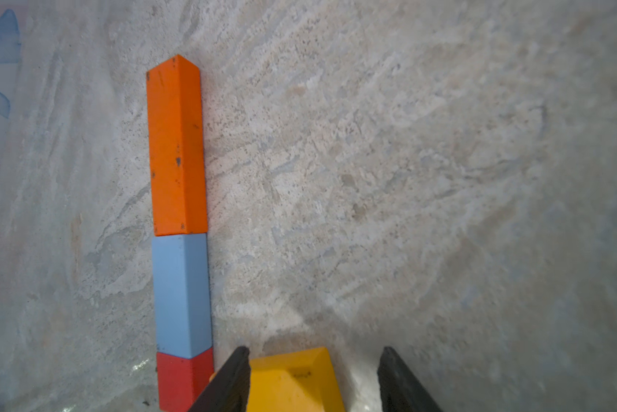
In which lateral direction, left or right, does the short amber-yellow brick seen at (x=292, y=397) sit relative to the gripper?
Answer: Confirmed: left.
